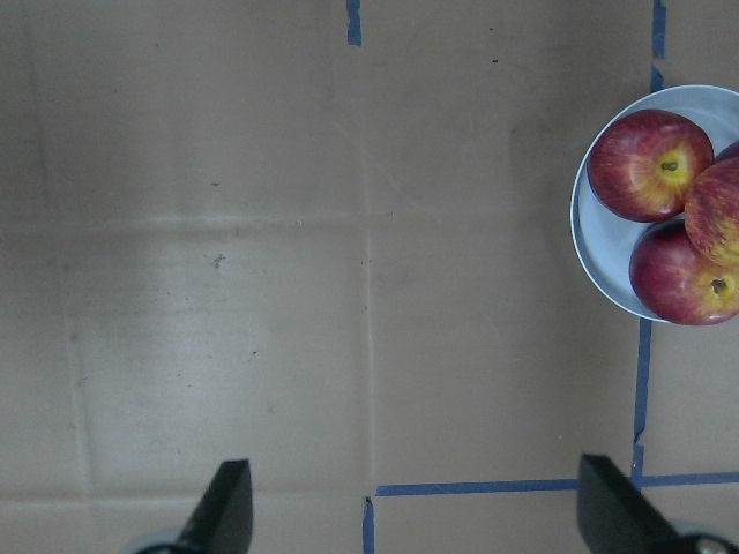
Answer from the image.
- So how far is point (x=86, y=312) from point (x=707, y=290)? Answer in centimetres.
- Just about 47.6 cm.
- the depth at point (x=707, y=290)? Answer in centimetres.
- Its depth is about 37.4 cm.
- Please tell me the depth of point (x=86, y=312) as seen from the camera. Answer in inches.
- 17.4 in, roughly.
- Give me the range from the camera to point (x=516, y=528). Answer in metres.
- Depth: 0.480 m.
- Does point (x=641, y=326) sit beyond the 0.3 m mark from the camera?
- Yes
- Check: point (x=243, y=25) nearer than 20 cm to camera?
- No
